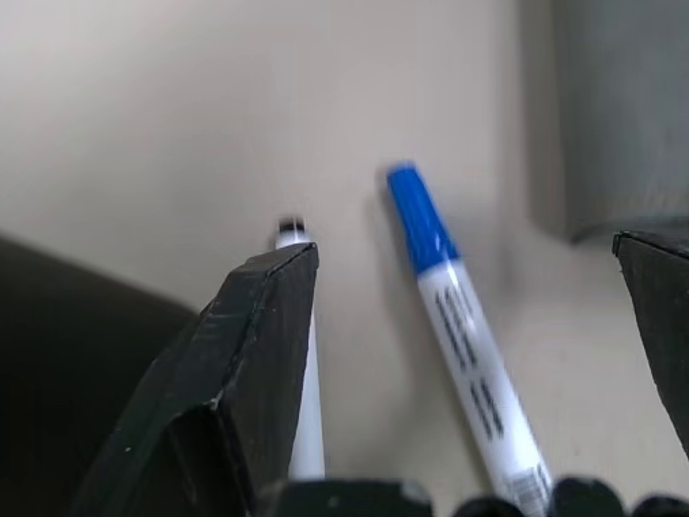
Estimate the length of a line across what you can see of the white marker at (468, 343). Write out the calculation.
True size ≈ 1.4 cm
Edges: (443, 353), (491, 335)
Size in pixels = √((491 − 443)² + (353 − 335)²) = 51 px
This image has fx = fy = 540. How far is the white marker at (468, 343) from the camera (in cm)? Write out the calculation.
Distance = focal length × true size / size in pixels = 540 × 1.4 / 51 = 14.8 cm
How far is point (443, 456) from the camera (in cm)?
13.7
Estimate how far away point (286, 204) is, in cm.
16.3
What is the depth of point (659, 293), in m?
0.09
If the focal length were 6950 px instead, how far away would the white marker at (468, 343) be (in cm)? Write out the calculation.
Distance = focal length × true size / size in pixels = 6950 × 1.4 / 51 = 190.8 cm
